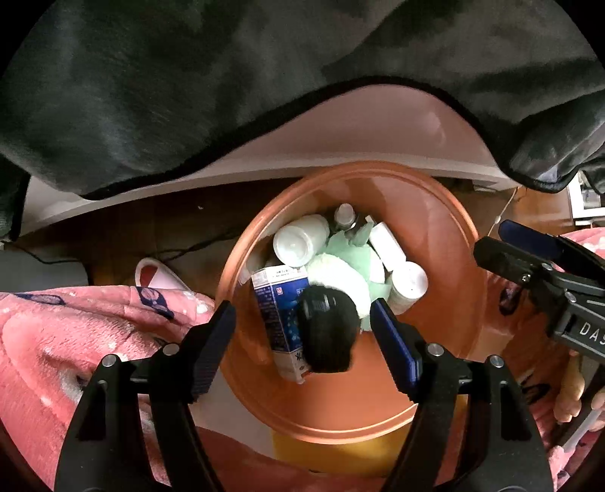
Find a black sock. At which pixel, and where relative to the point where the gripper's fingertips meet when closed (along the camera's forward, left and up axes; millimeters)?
[329,333], offset (66, -23, -43)

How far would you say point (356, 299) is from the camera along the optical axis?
0.22 metres

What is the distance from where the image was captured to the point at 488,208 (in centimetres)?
47.3

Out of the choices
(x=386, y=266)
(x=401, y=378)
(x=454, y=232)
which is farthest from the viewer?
(x=386, y=266)

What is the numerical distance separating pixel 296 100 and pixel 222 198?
1.103 ft

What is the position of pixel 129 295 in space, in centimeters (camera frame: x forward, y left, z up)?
(18.0, 17.5, -5.0)

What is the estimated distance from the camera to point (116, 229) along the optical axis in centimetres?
35.0

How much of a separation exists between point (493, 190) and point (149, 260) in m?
0.83

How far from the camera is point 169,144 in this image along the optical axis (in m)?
0.07

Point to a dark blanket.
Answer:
(189,95)

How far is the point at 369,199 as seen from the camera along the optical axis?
0.699 feet

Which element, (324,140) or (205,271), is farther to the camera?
(205,271)

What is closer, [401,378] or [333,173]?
[401,378]

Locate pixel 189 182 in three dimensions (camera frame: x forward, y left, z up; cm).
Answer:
(25.2, 14.0, 7.8)

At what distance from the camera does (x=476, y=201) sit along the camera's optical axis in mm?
470

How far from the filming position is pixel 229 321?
0.10m

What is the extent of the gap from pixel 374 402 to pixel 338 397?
39mm

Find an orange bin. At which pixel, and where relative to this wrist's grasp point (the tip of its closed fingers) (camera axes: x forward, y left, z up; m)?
[446, 242], offset (0.071, -0.143, 0.038)

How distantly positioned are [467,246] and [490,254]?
94mm

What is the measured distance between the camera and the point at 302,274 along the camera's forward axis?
0.23m
